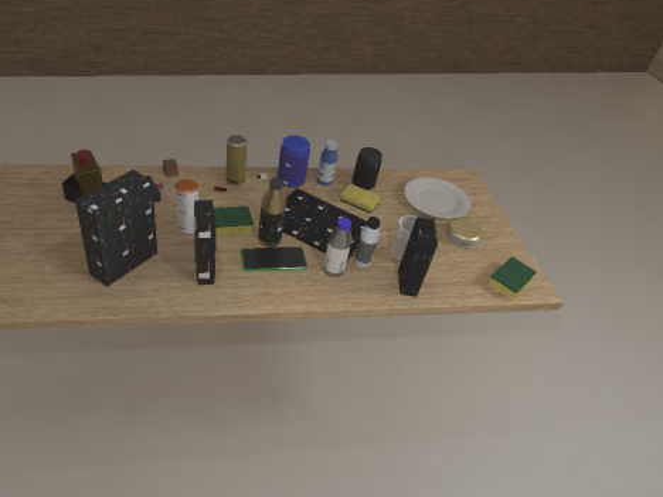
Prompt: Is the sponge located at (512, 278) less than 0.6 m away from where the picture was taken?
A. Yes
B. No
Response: B.

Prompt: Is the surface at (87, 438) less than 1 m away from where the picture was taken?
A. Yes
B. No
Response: B.

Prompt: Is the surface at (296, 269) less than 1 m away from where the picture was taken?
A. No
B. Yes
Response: A.

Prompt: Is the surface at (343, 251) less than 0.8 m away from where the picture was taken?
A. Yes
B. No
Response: B.

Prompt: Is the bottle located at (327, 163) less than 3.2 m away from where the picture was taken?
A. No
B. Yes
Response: B.

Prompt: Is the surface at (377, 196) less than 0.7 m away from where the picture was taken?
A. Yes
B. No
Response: B.

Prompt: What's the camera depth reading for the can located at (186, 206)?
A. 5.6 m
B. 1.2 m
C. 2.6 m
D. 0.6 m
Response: B.

